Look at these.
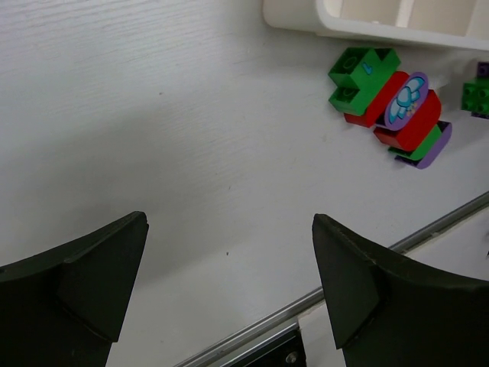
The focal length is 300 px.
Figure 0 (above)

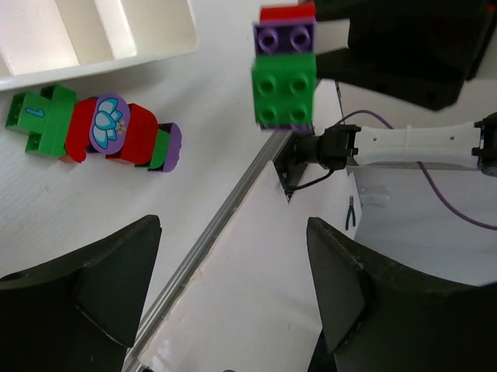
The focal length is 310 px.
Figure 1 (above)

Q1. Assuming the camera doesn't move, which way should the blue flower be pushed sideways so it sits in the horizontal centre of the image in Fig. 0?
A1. left

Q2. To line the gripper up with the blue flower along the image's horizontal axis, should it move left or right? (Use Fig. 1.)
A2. left

